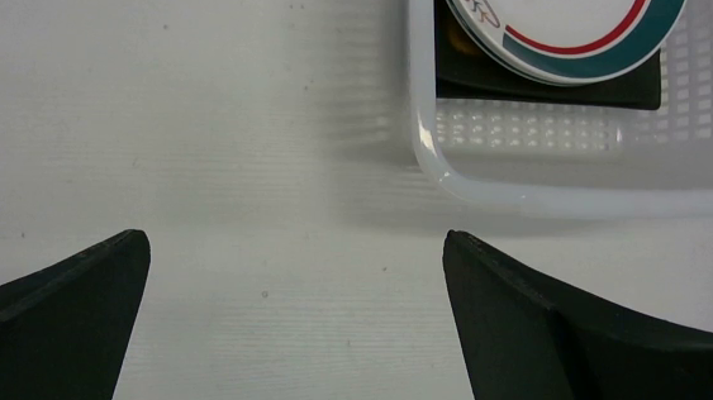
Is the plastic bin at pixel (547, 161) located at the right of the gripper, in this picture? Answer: yes
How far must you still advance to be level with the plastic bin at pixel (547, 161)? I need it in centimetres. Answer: 17.2 centimetres
